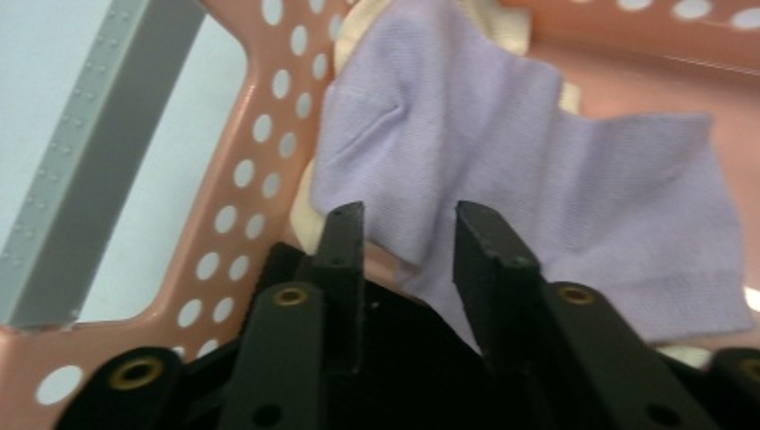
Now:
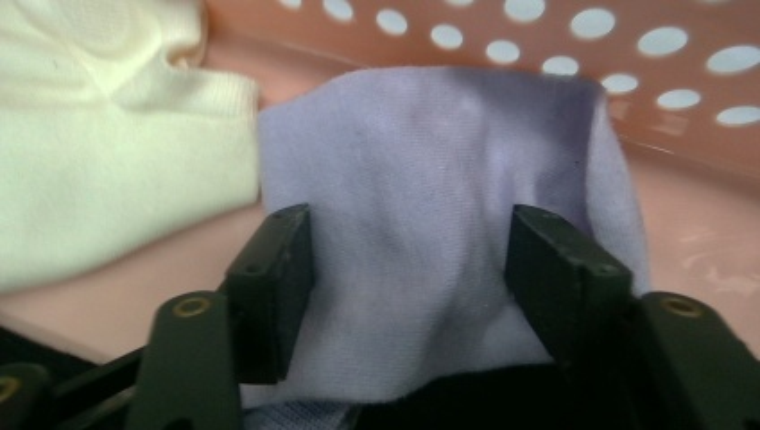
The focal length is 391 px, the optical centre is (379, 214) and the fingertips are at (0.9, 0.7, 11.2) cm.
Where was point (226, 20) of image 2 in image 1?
[546, 22]
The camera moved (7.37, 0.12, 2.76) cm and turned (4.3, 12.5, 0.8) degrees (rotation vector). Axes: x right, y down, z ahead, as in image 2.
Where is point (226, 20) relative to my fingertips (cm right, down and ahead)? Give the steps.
In image 1: (546, 22)
Lens distortion: small
Without the rotation = (546, 22) rotated by (-4.3, -12.5, -0.8) degrees = (447, 66)
Shift in x = 447 - 226 = 221 px
Pixels from centre = 447 - 379 = 68 px
Depth = (focal length * move right - pixels from centre * move ahead) / shift = (391 * 7.37 - 68 * 2.76) / 221 = (2881.67 - 187.68) / 221 = 2693.99 / 221 = 12.2 cm
Right of the camera = (x - centre x) * depth / focal length = (226 - 379) * 12.2 / 391 = -4.8 cm
Down from the camera = (y - centre y) * depth / focal length = (20 - 214) * 12.2 / 391 = -6.1 cm
From the fingertips = (right, down, depth) - fingertips = (-4.8, -6.1, 12.2) - (0.9, 0.7, 11.2) = (-5.7, -6.8, 1.0) cm
Is that point where the fingertips would close? no
